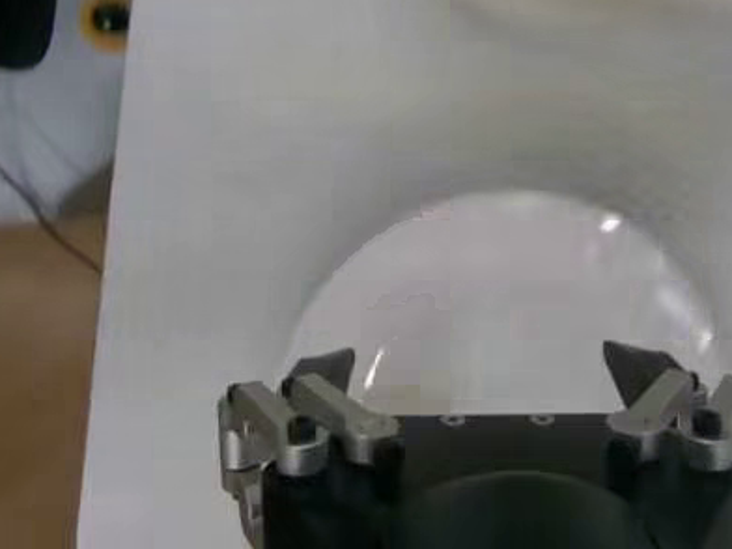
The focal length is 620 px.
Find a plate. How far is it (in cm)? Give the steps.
Location: (506, 282)
Opposite edges: (310, 305), (698, 300)
Apparent span = √((698 - 310)² + (305 - 300)²) = 388 px
Physical span ≈ 26.6 cm
Distance = focal length · physical span / apparent span = 620 · 26.6 / 388 = 42.5 cm
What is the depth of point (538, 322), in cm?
42.3
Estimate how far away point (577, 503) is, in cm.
13.1
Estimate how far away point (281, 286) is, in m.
0.396
